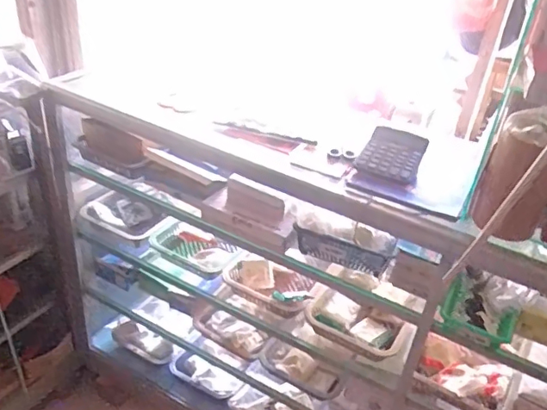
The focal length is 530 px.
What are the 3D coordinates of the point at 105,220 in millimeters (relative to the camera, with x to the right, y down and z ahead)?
(-502, 48, 1601)

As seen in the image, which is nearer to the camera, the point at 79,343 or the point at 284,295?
the point at 284,295

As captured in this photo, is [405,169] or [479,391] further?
[479,391]

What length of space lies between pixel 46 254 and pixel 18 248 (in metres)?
0.084

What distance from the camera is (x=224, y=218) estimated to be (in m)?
1.248

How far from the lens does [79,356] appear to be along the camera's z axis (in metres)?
1.797

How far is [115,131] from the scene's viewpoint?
4.469 ft

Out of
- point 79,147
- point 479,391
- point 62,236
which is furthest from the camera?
point 62,236

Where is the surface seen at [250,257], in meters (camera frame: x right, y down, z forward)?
(-0.062, 0.141, 1.434)

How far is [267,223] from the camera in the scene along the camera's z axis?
48.33 inches

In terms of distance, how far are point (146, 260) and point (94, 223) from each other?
0.191m

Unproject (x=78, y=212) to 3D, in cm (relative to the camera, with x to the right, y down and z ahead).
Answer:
(-58.0, 2.2, 159.8)

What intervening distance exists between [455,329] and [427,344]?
245 millimetres

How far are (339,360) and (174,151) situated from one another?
2.272 feet

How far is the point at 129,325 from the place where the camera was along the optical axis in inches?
70.56

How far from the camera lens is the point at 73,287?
1709 millimetres

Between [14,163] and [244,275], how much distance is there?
703mm

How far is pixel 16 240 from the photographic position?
162.8 cm

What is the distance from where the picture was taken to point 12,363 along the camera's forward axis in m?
1.585

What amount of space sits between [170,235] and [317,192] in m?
0.656

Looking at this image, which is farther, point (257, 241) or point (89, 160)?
point (89, 160)

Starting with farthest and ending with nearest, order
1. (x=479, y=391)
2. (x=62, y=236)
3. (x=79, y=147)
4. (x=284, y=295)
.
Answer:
(x=62, y=236), (x=79, y=147), (x=284, y=295), (x=479, y=391)

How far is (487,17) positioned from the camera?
2.103 meters
